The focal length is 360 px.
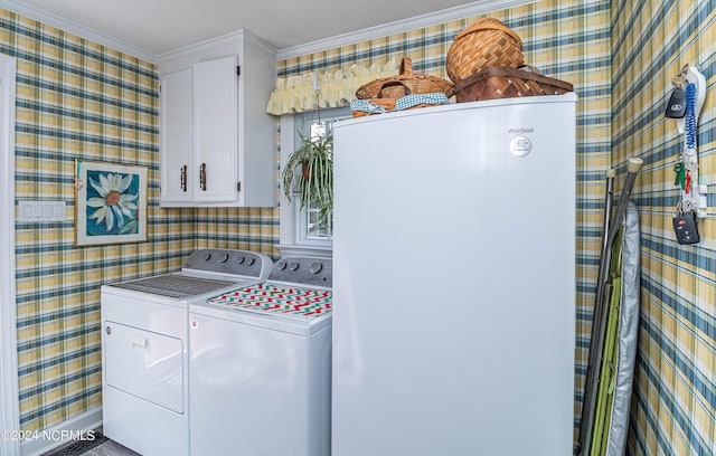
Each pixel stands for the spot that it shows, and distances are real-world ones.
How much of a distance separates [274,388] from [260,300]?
46 centimetres

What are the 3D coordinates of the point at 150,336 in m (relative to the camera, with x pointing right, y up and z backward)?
(-1.10, -0.58, -1.91)

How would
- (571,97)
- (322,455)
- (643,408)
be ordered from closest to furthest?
(571,97) → (643,408) → (322,455)

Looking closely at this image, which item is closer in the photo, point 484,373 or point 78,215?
point 484,373

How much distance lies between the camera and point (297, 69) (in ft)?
7.88

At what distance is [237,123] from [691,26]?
205 cm

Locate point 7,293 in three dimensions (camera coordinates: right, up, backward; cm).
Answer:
(-181, -34, -186)

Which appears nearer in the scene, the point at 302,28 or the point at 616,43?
the point at 616,43

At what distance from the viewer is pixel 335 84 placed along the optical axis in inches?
85.0

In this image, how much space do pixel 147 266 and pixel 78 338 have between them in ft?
1.86

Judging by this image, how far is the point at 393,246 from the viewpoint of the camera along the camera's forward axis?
3.77 feet

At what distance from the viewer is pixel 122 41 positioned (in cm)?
231

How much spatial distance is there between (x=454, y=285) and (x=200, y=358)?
4.29 ft

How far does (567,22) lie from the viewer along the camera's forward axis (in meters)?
1.72

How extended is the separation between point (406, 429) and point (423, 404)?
0.37 ft

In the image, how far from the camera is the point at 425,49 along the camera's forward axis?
2023mm

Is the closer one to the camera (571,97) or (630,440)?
(571,97)

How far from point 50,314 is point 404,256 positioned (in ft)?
7.02

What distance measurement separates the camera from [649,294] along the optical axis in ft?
3.82

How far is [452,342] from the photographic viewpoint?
3.47 ft

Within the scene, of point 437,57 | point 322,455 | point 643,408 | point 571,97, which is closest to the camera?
point 571,97

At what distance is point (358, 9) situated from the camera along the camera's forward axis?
1920mm

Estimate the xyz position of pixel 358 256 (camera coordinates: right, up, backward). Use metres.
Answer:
(0.00, -0.10, -1.23)
